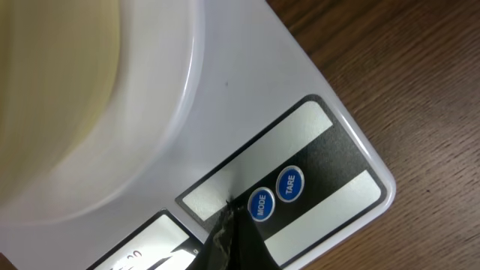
left or right of the gripper, the bowl at pixel (67, 97)?
Options: right | left
-> left
Homework: in the wrist camera image, how far above or below the gripper axis is the bowl at pixel (67, 97)?
Options: down: 4.8 centimeters | up: 4.8 centimeters
-> up: 4.8 centimeters
How far forward until the jaws are level with the bowl at pixel (67, 97)?
-> 0.7 centimeters
